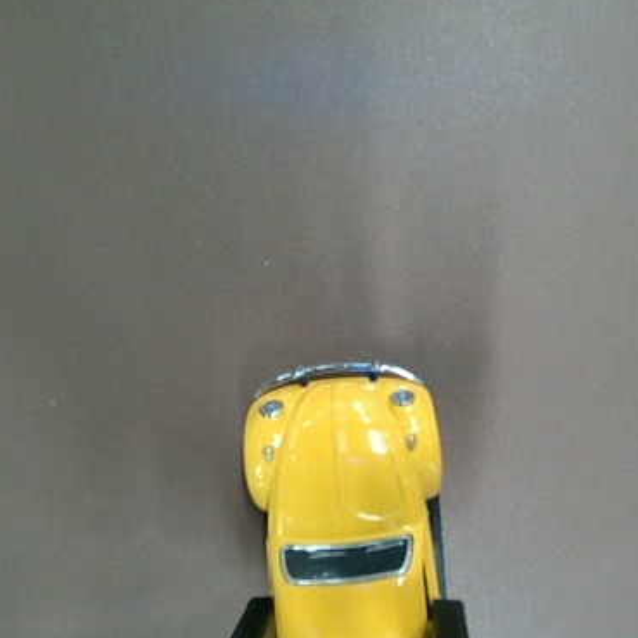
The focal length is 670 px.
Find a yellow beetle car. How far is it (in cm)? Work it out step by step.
Position in the image: (344, 550)
Edges: (270, 581), (442, 564)
Apparent size = √((442 - 270)² + (581 - 564)²) = 173 px
Physical size ≈ 3.9 cm
Distance = focal length × physical size / apparent size = 670 × 3.9 / 173 = 15.1 cm
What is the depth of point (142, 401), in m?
0.163
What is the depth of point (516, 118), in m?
0.162
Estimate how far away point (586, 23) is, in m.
0.160
